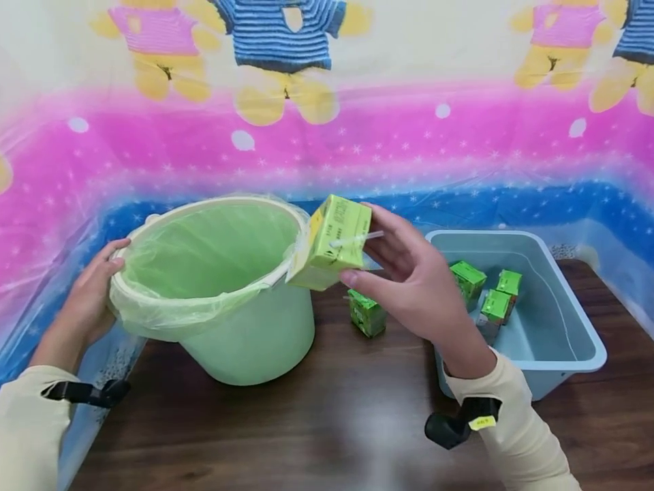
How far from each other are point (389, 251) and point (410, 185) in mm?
415

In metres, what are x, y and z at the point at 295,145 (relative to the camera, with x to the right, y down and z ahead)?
(-0.055, -0.200, 0.629)

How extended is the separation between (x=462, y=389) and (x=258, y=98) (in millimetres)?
551

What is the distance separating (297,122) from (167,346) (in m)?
0.525

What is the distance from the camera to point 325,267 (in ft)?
0.910

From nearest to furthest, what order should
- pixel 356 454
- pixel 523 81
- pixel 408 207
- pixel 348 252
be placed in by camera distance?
pixel 348 252, pixel 356 454, pixel 523 81, pixel 408 207

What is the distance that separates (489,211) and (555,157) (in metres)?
0.176

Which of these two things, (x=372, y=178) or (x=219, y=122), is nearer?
(x=219, y=122)

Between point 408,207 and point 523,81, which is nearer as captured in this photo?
point 523,81

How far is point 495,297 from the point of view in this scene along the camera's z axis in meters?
0.579

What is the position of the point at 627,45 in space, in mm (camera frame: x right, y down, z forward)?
(514, -384, 523)

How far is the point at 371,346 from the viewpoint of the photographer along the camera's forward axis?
26.12 inches

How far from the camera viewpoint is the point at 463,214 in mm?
737

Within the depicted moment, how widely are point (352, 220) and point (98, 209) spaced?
566 mm

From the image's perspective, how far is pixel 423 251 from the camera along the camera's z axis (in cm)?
27.2

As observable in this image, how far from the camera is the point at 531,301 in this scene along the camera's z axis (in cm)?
63.9

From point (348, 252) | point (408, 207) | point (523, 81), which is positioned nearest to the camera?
point (348, 252)

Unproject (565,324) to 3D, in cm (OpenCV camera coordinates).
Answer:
(38.0, 14.1, 49.8)

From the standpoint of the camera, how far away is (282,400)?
1.911ft

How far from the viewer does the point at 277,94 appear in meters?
0.574

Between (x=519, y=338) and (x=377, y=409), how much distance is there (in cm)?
32.3

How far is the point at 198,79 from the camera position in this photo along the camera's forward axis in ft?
1.855
